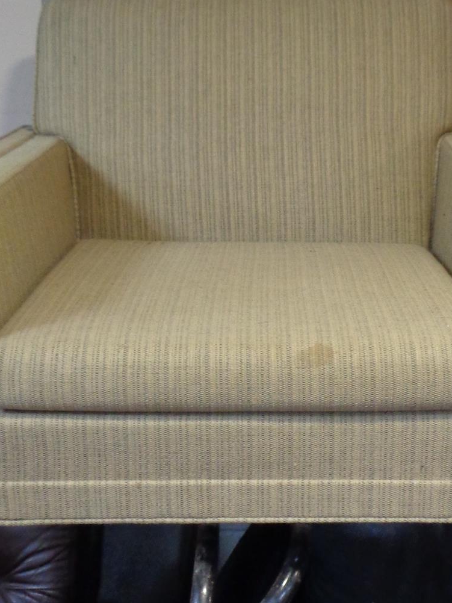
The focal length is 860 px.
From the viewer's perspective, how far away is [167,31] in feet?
4.26

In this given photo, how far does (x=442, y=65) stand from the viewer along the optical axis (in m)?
1.29

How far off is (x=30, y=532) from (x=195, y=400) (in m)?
0.60

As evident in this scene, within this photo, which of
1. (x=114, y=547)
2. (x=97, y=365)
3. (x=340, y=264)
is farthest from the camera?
(x=114, y=547)

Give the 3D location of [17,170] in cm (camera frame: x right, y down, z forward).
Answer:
(-26, -17, 108)

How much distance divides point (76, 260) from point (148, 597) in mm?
779

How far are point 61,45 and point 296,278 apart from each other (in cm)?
55

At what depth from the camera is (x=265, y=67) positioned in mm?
1290

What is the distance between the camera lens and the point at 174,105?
1.30 meters

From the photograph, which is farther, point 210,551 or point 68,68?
point 68,68

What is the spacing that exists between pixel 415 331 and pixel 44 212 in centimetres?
53

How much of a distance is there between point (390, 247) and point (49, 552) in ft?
2.27

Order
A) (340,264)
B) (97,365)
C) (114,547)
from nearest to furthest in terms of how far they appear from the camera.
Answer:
1. (97,365)
2. (340,264)
3. (114,547)

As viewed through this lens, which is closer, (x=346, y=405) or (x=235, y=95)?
(x=346, y=405)

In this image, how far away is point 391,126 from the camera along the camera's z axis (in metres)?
1.28

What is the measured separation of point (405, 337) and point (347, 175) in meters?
0.47

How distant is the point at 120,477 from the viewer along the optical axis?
91 cm

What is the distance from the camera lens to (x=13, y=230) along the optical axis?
1.02 metres

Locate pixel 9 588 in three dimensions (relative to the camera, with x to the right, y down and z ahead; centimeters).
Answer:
(-32, 43, 134)

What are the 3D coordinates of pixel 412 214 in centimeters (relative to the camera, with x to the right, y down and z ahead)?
(28, -13, 129)

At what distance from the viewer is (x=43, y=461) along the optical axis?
907 millimetres

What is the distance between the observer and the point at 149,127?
4.27 ft
